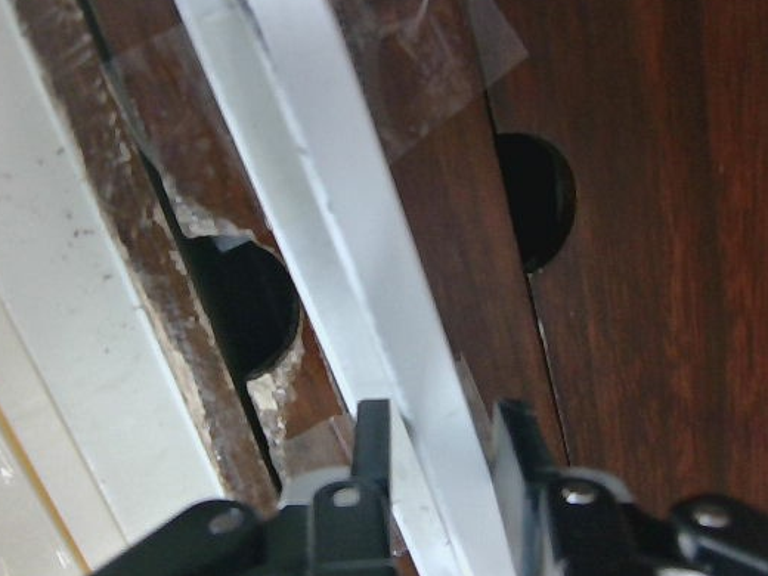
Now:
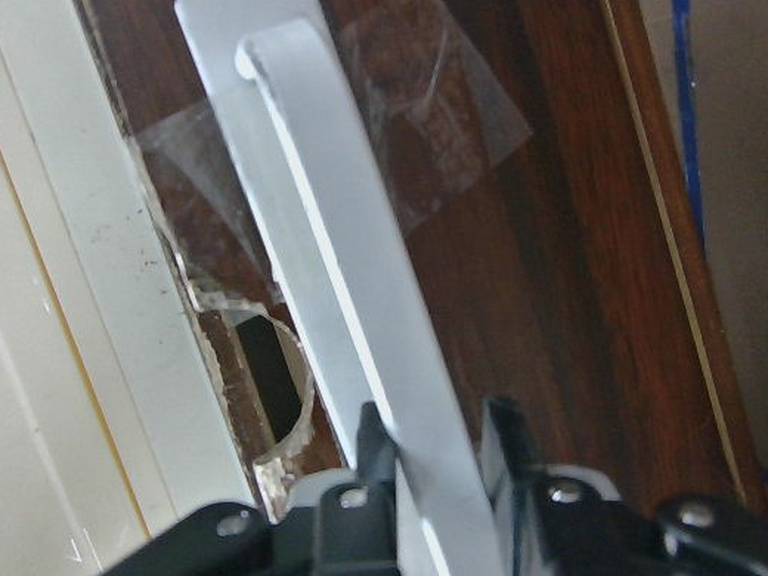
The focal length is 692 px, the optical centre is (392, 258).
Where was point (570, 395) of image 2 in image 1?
[669, 398]
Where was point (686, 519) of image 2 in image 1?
on the gripper
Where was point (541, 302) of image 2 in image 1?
[649, 282]
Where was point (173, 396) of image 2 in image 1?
[130, 421]
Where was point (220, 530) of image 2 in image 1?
on the gripper
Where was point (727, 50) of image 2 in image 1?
out of view
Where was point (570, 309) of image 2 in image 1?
[685, 290]
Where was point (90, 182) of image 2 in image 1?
out of view
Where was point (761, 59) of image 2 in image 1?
out of view
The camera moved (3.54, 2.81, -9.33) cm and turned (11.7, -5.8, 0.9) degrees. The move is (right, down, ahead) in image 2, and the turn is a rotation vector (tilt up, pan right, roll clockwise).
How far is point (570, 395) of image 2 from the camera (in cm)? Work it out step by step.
In image 1: (669, 398)
Lens distortion: small
Without the rotation = (669, 398) rotated by (-11.7, 5.8, -0.9) degrees = (780, 560)
Parallax in x = 780 − 570 = 210 px
Pixels from centre = 780 − 392 = 388 px
Depth = (focal length × move right − pixels from centre × move ahead) / parallax = (692 × 3.54 − 388 × (-9.33)) / 210 = (2449.68 − (-3620.04)) / 210 = 6069.72 / 210 = 28.9 cm
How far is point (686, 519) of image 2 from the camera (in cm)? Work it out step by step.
In image 1: it moves with the camera, so can't triangulate
Depth ≈ 10.2 cm
